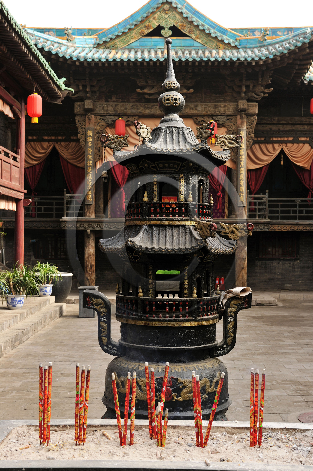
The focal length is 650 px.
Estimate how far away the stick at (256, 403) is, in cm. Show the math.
Edges: (256, 368), (255, 446)
Actual size ≈ 35.4 cm
Size in the image = √((256 - 255)² + (446 - 368)²) = 78 px
Distance = focal length · actual size / size in the image = 650 · 35.4 / 78 = 295.0 cm
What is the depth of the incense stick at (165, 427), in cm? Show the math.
Edges: (167, 408), (163, 447)
Actual size ≈ 17.8 cm
Size in the image = √((167 - 163)² + (447 - 408)²) = 39 px
Distance = focal length · actual size / size in the image = 650 · 17.8 / 39 = 296.7 cm
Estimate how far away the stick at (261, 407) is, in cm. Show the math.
Edges: (264, 369), (258, 446)
Actual size ≈ 32.4 cm
Size in the image = √((264 - 258)² + (446 - 369)²) = 77 px
Distance = focal length · actual size / size in the image = 650 · 32.4 / 77 = 273.5 cm
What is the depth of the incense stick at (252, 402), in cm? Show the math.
Edges: (252, 368), (251, 447)
Actual size ≈ 33.0 cm
Size in the image = √((252 - 251)² + (447 - 368)²) = 79 px
Distance = focal length · actual size / size in the image = 650 · 33.0 / 79 = 271.5 cm
